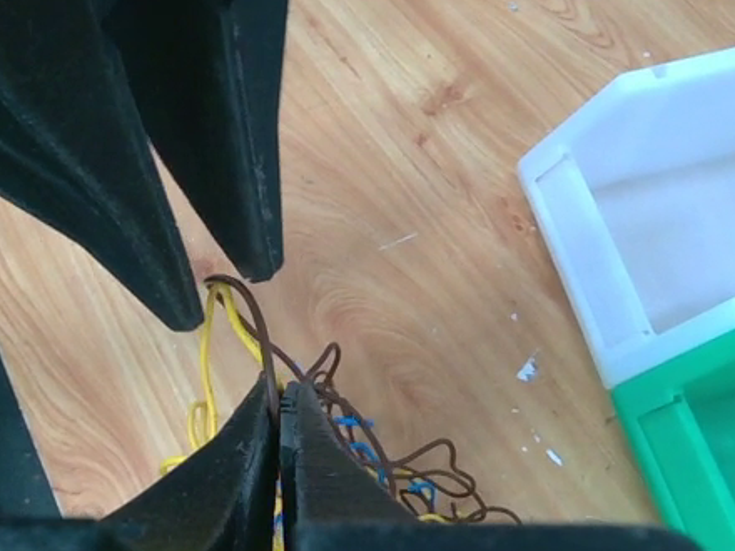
How far is the spot at pixel <159, 373> from me, looking through this camera?
~35.5 cm

The spot at pixel <65, 378> is less than 19 cm from camera, true? Return a boolean.
false

Am I right that the spot at pixel <600, 70> is closer to the camera than the spot at pixel <555, 349>, or not? Return a boolean.
false

does the camera sit more than 30 cm from the spot at pixel <217, 171>
Return a boolean.
false

How far away does the spot at pixel <174, 406> sit from the point where this was shot?
~34.7 cm

